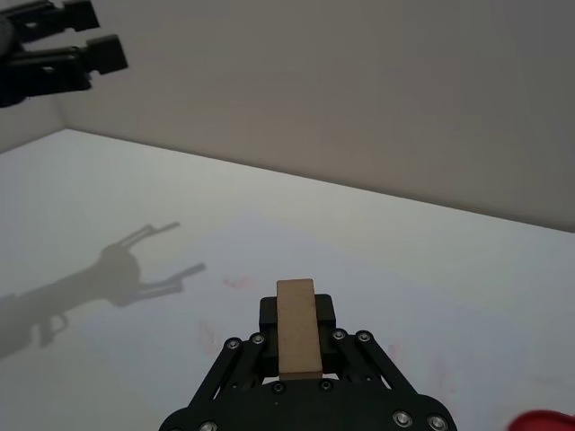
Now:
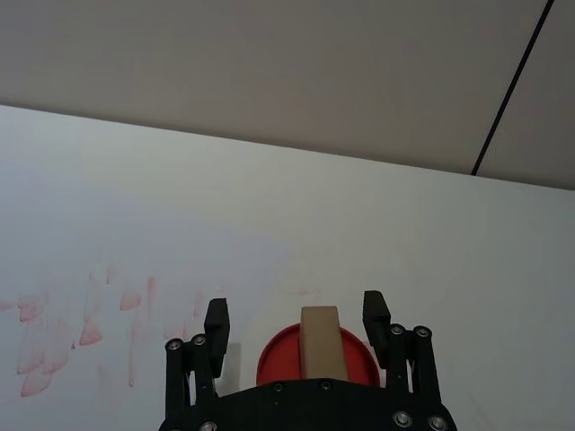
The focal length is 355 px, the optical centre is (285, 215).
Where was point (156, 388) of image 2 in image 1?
out of view
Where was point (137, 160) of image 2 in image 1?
[340, 219]
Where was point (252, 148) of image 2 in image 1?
[447, 215]
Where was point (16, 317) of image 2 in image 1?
hidden
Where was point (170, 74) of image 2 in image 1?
[372, 143]
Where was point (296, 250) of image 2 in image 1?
[519, 334]
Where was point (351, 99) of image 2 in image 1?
[569, 175]
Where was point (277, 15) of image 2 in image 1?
[496, 97]
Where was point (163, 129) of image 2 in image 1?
[356, 190]
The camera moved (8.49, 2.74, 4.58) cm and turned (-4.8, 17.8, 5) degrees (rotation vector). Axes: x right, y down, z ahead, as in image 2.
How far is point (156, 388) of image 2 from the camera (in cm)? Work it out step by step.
Match in image 1: out of view, so can't triangulate
Depth by eye ≈ 18.4 cm
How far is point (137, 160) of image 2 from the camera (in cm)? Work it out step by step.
Match in image 1: (340, 219)
Lens distortion: small
With the camera's turn undone = (340, 219) rotated by (4.8, -17.8, -5) degrees = (228, 189)
Disparity in x = 228 - 137 = 91 px
Pixels from centre = 228 - 285 = -57 px
Depth = (focal length * move right - pixels from centre * move ahead) / disparity = (355 * 8.49 - (-57) * 4.58) / 91 = (3013.95 - (-261.06)) / 91 = 3275.01 / 91 = 36.0 cm
